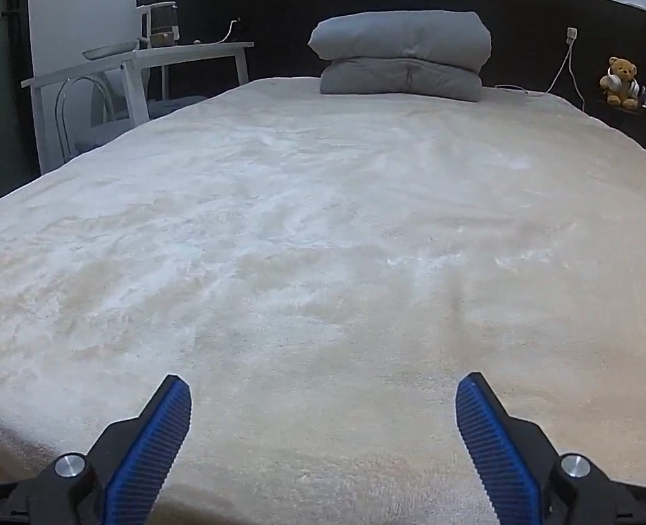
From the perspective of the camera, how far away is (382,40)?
1.406 m

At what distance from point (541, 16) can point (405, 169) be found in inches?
66.51

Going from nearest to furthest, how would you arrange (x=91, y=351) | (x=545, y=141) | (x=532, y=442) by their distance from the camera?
(x=532, y=442) < (x=91, y=351) < (x=545, y=141)

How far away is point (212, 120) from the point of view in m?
1.043

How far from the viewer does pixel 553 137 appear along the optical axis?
84.0cm

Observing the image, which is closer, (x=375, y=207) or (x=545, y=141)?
(x=375, y=207)

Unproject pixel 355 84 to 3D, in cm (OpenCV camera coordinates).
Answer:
(12.3, -67.0, 149.1)

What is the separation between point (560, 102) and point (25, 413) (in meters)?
1.870

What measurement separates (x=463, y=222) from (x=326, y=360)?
245 millimetres

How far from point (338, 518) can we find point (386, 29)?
5.189ft

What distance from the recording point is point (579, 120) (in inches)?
43.26

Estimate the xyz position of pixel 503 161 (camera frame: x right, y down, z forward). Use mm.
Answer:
(297, -168, 641)

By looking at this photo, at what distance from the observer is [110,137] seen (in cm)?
143.7

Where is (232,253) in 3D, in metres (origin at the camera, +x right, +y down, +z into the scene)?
(-0.083, -0.009, 0.383)

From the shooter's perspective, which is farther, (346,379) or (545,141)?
(545,141)

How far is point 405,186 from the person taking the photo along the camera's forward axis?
20.62 inches

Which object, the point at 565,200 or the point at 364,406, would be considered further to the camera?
the point at 565,200

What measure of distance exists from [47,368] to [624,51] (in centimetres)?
238.8

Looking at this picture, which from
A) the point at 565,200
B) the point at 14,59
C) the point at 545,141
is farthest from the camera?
the point at 14,59

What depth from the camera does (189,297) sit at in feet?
1.065

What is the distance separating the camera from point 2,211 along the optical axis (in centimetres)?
52.4

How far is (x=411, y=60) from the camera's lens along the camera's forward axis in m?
1.416

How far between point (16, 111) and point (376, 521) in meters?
1.865
